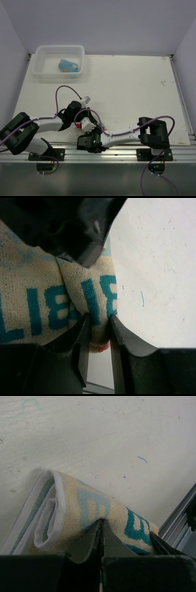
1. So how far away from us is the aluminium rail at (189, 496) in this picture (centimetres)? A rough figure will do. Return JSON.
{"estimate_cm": 35}
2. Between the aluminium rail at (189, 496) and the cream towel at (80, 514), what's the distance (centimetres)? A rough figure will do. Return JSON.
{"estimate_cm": 32}
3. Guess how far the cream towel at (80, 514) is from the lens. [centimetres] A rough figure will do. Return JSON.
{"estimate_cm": 12}
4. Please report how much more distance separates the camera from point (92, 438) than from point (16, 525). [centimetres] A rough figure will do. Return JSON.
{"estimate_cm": 4}
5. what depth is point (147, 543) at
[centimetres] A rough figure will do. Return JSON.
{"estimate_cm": 16}
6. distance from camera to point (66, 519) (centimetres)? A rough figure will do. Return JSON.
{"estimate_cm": 11}
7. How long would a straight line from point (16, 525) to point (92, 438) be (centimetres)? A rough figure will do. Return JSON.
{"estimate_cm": 11}
